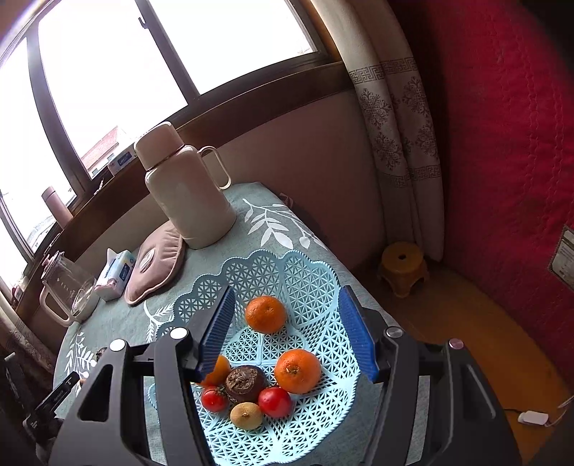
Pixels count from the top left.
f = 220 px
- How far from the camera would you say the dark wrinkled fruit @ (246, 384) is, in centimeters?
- approximately 15.9 centimeters
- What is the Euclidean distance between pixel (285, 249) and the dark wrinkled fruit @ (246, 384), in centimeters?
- approximately 18.3 centimeters
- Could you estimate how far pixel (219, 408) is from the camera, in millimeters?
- approximately 147 millimeters
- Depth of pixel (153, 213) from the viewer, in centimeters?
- approximately 59.4 centimeters
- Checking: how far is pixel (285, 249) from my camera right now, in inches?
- approximately 11.8 inches
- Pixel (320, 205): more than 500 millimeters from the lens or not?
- yes
